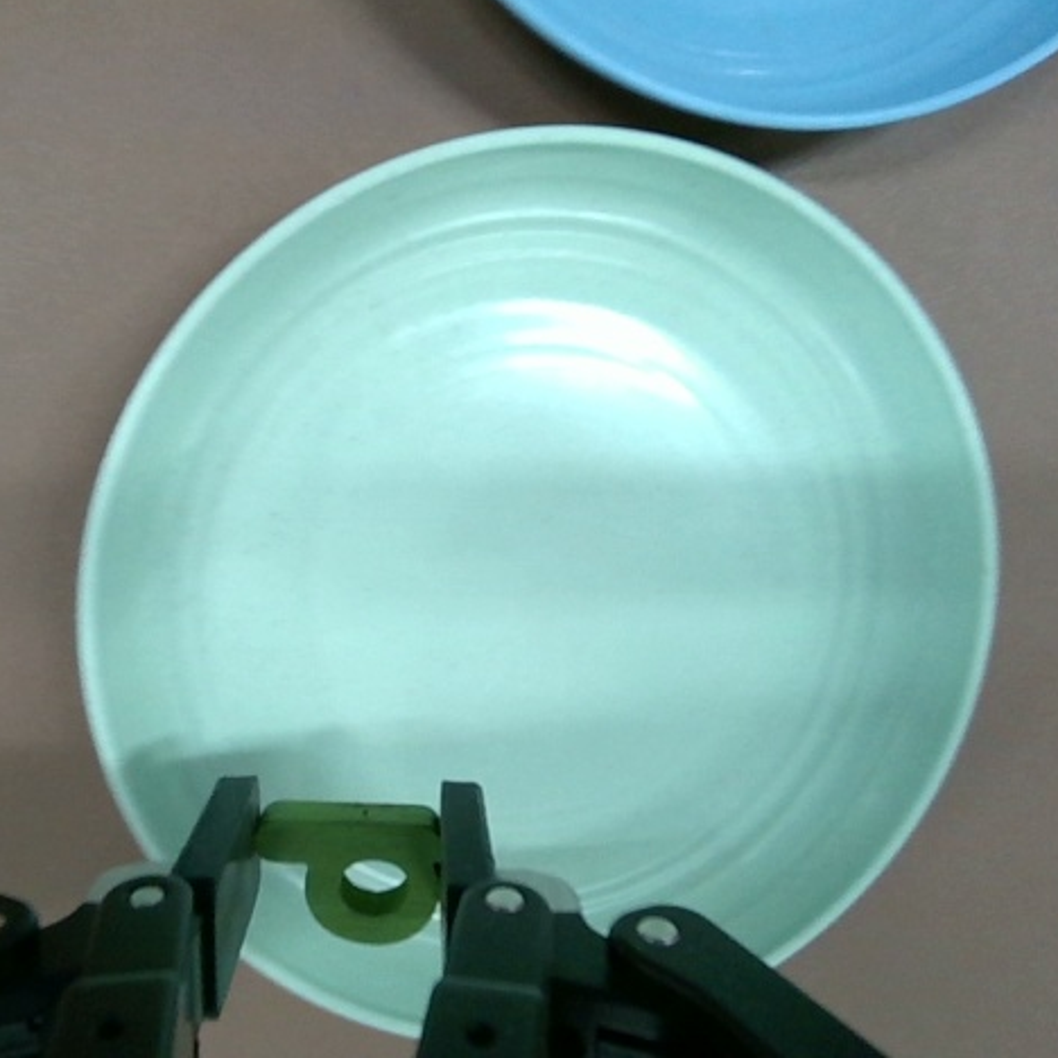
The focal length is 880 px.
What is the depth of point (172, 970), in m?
0.10
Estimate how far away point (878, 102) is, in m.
0.18
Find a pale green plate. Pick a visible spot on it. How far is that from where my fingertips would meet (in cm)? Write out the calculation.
Where the fingertips would meet: at (347, 856), depth ≈ 16.4 cm
Pale green plate: at (554, 475), depth ≈ 20.1 cm
Ahead = object depth - fingertip depth = 20.1 - 16.4 = 3.7 cm
Right of the fingertips ≈ 4.5 cm
Down from the fingertips ≈ -7.4 cm
Total distance = √(ahead² + right² + down²) = √(3.7² + 4.5² + (-7.4)²) = 9.4 cm
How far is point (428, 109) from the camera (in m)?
0.19
